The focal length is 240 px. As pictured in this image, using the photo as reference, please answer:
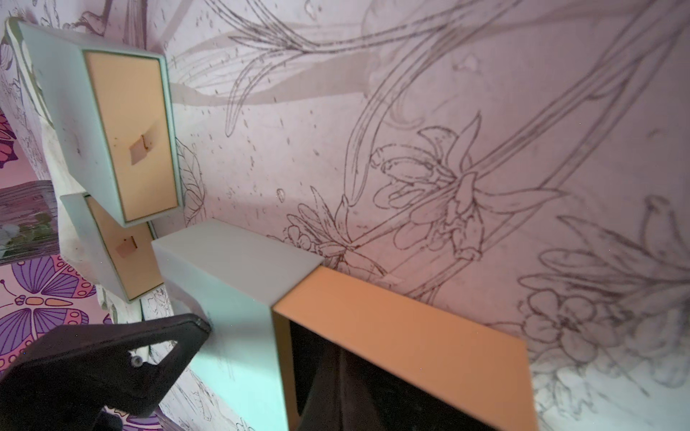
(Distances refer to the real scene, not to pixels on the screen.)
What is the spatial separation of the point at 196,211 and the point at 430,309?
0.520 ft

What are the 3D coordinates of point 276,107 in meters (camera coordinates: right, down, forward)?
(-0.026, -0.041, 0.103)

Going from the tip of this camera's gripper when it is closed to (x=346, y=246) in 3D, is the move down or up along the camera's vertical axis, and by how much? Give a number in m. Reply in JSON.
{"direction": "up", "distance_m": 0.036}

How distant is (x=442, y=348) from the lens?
75mm

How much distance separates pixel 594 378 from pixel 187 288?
0.162 metres

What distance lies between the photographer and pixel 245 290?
9.6 centimetres

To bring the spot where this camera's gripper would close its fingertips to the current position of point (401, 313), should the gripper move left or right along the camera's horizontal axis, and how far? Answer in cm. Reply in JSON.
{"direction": "right", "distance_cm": 2.2}

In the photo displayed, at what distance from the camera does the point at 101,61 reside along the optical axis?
0.114 meters

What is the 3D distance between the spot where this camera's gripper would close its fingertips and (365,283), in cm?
2.5

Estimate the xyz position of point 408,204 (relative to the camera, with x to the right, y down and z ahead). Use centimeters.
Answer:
(2.4, -0.2, 8.5)

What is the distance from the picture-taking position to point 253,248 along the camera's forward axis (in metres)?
0.123

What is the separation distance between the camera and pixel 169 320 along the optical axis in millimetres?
120

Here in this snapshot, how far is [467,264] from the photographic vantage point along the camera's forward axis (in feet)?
0.262

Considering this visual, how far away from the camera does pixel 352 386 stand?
0.069 meters

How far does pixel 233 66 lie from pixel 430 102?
8.9cm

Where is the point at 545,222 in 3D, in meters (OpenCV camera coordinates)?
(0.056, 0.003, 0.065)

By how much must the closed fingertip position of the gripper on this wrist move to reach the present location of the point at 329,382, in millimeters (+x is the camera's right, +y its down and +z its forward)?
(-3, -4, -25)

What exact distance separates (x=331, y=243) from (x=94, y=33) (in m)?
0.222

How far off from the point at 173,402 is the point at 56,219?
13.13 inches

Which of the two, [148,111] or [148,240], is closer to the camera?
[148,111]

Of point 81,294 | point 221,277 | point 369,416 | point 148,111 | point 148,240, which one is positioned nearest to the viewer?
point 369,416

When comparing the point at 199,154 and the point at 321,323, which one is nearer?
the point at 321,323

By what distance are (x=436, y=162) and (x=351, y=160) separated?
3.0cm

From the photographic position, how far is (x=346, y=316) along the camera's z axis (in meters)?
0.085

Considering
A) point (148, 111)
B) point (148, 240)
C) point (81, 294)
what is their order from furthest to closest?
1. point (81, 294)
2. point (148, 240)
3. point (148, 111)

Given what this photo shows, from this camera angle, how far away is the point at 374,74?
0.254 feet

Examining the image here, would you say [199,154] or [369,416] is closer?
[369,416]
